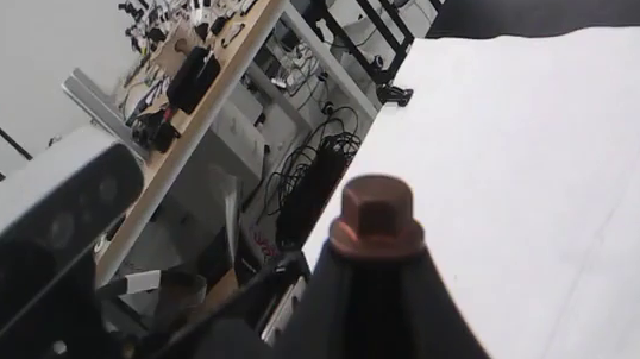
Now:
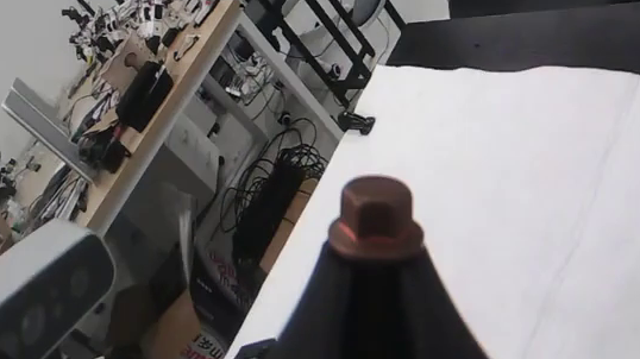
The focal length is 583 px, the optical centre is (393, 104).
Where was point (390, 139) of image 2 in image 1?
[428, 110]
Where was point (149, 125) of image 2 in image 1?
[197, 107]
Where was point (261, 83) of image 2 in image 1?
[305, 74]
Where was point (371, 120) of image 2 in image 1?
[409, 92]
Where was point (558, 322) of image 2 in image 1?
[597, 278]
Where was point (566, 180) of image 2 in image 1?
[609, 138]
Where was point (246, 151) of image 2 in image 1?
[291, 140]
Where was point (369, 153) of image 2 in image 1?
[406, 125]
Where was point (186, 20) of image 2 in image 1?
[233, 9]
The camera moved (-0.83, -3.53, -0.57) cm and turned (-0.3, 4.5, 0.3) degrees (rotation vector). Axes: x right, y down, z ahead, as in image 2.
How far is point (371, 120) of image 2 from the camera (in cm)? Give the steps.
Match in image 1: (409, 92)
Lens distortion: small
Without the rotation = (409, 92) rotated by (0.3, -4.5, -0.3) degrees = (363, 89)
Shift in y = 89 - 120 = -31 px
Pixels from centre = 89 - 104 = -15 px
Depth = (focal length × move down - pixels from centre × move ahead) / shift = (583 × (-3.53) - (-15) × (-0.57)) / (-31) = (-2057.99 - 8.55) / (-31) = -2066.54 / (-31) = 66.7 cm
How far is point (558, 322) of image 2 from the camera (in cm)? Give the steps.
Match in image 1: (597, 278)
Lens distortion: small
Without the rotation = (597, 278) rotated by (0.3, -4.5, -0.3) degrees = (547, 270)
Shift in y = 270 - 322 = -52 px
Pixels from centre = 270 - 104 = 166 px
Depth = (focal length × move down - pixels from centre × move ahead) / shift = (583 × (-3.53) - 166 × (-0.57)) / (-52) = (-2057.99 - (-94.62)) / (-52) = -1963.37 / (-52) = 37.8 cm
